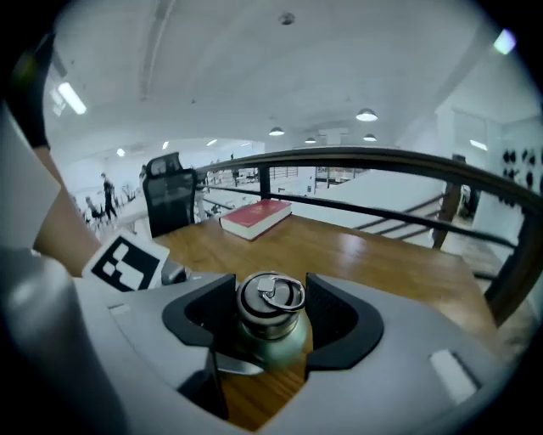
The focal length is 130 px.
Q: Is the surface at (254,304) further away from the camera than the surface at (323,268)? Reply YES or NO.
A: NO
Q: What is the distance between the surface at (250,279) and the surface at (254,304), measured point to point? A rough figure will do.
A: 20 mm
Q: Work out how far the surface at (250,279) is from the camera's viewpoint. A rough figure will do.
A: 95 mm
